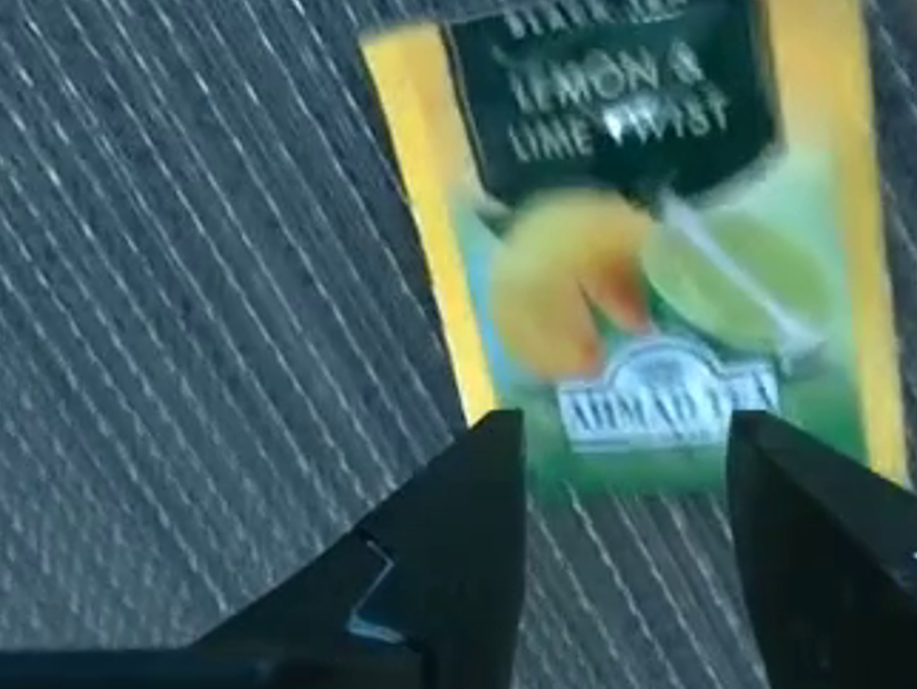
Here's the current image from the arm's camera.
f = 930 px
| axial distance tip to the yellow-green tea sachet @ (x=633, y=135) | 2.9 cm. |
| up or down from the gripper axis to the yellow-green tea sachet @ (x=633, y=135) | Up. |
